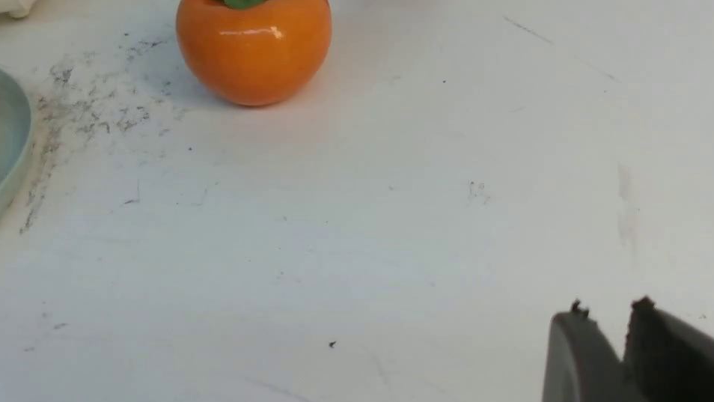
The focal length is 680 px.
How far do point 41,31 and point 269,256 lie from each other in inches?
10.11

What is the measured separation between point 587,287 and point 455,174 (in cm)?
8.3

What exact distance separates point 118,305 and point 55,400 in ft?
0.144

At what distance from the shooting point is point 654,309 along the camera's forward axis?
0.267 meters

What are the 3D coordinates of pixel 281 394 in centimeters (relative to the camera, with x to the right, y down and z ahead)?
(-2.7, 7.0, 24.4)

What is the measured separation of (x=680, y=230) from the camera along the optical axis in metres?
0.297

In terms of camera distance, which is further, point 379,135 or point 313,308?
point 379,135

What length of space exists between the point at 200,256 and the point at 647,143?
22.2 cm

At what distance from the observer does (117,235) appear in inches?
11.93

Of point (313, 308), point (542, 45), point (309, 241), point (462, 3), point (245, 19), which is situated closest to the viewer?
point (313, 308)

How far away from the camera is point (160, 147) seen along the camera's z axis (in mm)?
347

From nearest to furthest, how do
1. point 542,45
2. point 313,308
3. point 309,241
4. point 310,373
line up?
1. point 310,373
2. point 313,308
3. point 309,241
4. point 542,45

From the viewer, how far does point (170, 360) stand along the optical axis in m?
0.255

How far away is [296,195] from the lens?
0.318 m

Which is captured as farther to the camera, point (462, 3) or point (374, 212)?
point (462, 3)

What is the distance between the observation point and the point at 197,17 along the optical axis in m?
0.338

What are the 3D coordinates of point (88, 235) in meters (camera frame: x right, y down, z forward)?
(-0.120, 0.015, 0.304)

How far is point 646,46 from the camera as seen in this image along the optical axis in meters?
0.403

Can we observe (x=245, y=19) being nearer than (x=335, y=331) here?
No

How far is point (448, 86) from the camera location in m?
0.380

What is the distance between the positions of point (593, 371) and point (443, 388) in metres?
0.159

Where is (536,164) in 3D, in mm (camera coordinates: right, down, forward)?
(87, -18, 330)

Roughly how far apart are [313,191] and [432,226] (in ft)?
0.194
